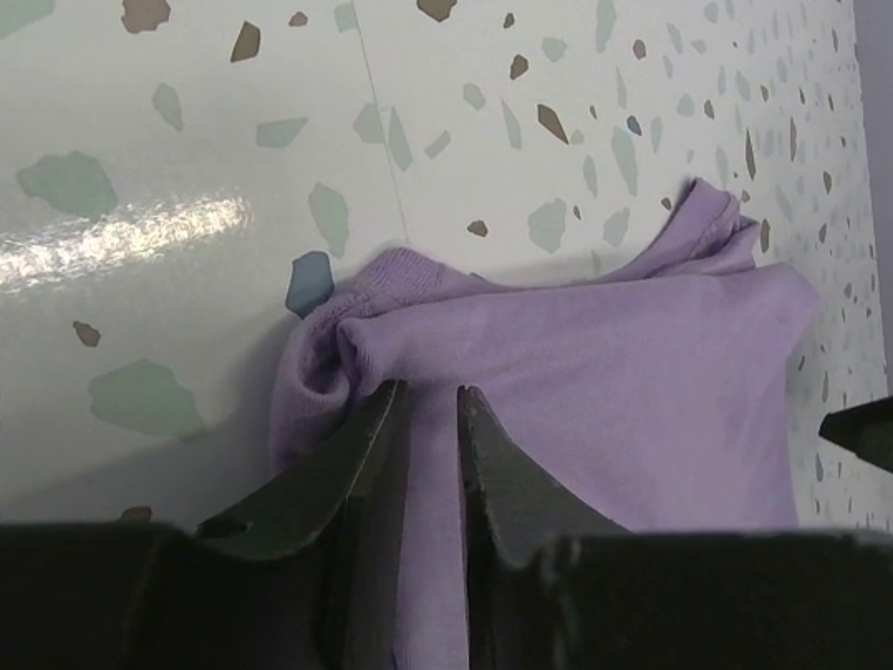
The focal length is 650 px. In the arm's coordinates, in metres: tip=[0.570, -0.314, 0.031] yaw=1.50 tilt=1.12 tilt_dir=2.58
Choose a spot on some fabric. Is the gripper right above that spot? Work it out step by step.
Fabric: pixel (633, 378)
Going straight down, the gripper lands at: (413, 394)
Error right in the picture ≈ 0.093 m
Error up in the picture ≈ 0.000 m
Picture right, in the arm's axes = (cos(yaw), sin(yaw)) = (cos(1.50), sin(1.50)) = (0.071, 0.997)
Picture up, in the arm's axes = (-sin(yaw), cos(yaw)) = (-0.997, 0.071)
Move = error right * picture right + error up * picture up = 0.093 * (0.071, 0.997) + 0.000 * (-0.997, 0.071) = (0.007, 0.093) m
Goal = tip + move = (0.570, -0.314) + (0.007, 0.093) = (0.577, -0.221) m
Length of the move = sqrt(0.007^2 + 0.093^2) = 0.093 m
Lined up (within 0.02 m)? 0.093 >= 0.02, so no
